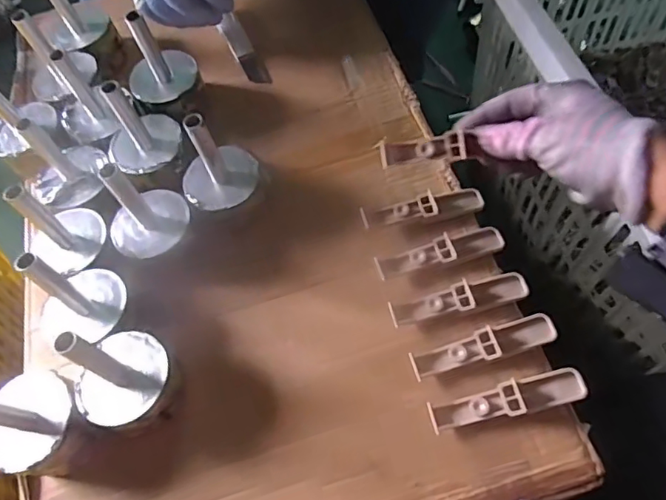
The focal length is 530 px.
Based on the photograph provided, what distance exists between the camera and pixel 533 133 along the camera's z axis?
1.139ft

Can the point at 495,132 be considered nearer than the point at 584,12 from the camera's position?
Yes

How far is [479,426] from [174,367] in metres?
0.212

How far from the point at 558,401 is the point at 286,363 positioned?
18.5 centimetres

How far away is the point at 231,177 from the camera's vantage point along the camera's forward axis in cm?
42.9

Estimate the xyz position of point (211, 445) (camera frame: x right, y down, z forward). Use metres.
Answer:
(-0.083, 0.133, 0.360)

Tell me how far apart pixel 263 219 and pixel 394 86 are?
0.182 m

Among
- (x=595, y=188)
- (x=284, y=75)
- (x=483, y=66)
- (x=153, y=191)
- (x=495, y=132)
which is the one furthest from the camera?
(x=483, y=66)

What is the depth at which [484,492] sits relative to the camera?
0.326m

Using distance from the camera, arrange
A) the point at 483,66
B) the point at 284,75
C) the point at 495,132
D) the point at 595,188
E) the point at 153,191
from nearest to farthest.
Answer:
the point at 595,188 → the point at 495,132 → the point at 153,191 → the point at 284,75 → the point at 483,66

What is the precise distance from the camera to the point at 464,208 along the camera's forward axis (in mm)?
420

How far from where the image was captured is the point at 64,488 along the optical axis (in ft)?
1.185

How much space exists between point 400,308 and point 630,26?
0.695 meters

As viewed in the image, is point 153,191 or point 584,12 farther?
point 584,12

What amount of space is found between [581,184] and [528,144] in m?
0.042

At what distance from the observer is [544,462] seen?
329 mm

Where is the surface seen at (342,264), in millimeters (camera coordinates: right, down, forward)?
(7, 11, 412)

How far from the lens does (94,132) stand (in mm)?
457

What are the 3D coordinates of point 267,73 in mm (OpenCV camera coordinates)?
(-65, -174, 523)

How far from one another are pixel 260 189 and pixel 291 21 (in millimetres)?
231

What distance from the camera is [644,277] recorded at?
1.110 ft

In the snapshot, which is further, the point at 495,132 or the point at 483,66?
the point at 483,66

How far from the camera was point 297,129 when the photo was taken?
48.2cm
